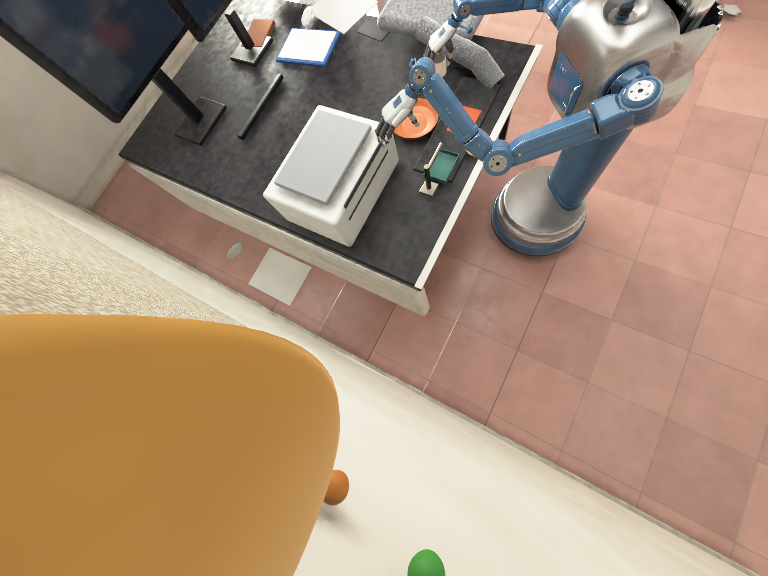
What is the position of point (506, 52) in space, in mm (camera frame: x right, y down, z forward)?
(732, -1407, 1967)

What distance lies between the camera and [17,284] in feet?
1.395

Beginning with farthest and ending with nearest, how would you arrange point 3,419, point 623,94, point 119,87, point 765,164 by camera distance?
point 765,164 > point 119,87 > point 623,94 > point 3,419

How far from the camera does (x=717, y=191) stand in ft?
7.413

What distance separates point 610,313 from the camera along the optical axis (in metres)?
2.180

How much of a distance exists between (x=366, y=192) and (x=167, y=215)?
2486 millimetres

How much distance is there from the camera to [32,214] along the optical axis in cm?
110.1

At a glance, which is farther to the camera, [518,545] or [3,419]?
[518,545]

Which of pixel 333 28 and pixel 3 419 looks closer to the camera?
pixel 3 419

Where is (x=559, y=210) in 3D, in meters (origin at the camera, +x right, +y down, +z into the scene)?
(1.136, -0.502, 2.131)

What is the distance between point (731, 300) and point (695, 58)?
5.592 ft

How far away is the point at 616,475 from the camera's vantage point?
1.937 meters

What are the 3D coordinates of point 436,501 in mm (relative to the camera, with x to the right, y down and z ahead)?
(78, 316, 487)

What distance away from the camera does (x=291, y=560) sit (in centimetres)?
11.8

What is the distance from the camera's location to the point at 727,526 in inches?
70.15

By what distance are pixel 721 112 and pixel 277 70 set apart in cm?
321.9

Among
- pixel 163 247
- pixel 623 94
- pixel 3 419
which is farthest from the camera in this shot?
pixel 163 247

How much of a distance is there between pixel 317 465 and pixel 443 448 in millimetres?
888

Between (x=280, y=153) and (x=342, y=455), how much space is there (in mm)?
2042

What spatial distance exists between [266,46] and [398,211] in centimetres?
168.9

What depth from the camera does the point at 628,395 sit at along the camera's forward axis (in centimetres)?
203.5

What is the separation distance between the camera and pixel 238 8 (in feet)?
8.453
